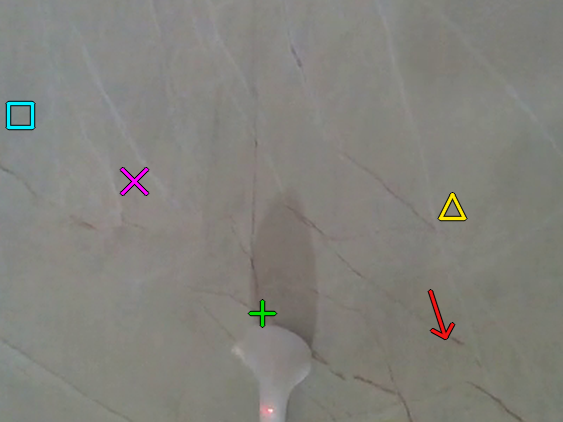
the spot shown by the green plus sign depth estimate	12.9 cm
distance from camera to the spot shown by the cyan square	16.0 cm
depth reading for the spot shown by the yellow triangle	11.0 cm
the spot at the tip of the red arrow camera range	11.2 cm
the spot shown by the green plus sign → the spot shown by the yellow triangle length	4.9 cm
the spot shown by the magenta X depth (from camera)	14.3 cm
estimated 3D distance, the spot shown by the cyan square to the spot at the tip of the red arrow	13.2 cm
